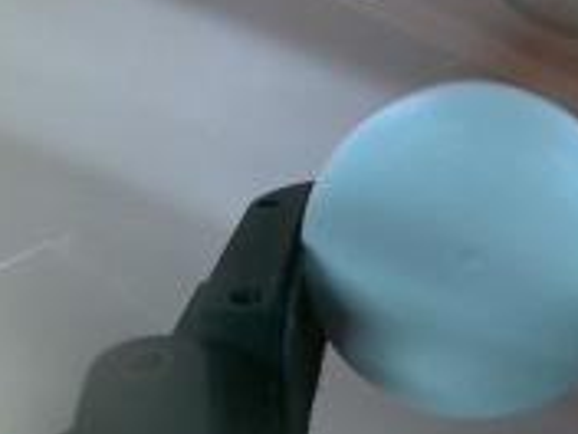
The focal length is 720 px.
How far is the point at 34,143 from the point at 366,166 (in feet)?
0.41

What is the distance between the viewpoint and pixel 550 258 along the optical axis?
3.10 inches

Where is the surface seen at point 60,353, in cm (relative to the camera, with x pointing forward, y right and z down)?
(19.7, -5.8, 3.5)

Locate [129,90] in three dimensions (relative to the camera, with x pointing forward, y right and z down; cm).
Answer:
(17.8, -3.7, -3.0)

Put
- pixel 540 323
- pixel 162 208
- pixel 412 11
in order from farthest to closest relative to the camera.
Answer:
pixel 162 208 > pixel 412 11 > pixel 540 323

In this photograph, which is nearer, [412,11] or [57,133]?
[412,11]

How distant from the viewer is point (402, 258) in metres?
0.08

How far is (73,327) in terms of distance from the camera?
0.19m

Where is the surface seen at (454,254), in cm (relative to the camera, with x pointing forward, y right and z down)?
(8.0, 1.9, 0.4)

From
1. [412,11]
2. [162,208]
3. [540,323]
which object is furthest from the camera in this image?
[162,208]

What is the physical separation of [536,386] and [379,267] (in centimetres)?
2.3

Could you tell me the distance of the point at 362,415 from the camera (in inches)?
7.18

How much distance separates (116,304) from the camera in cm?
19.0

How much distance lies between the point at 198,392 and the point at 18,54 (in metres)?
0.14

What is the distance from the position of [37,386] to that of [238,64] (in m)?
0.10

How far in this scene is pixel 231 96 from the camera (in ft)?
0.57

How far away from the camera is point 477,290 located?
80mm

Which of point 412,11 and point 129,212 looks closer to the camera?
point 412,11

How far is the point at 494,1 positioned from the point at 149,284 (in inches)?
4.27

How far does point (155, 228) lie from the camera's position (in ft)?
0.60

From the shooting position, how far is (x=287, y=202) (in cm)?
9.7
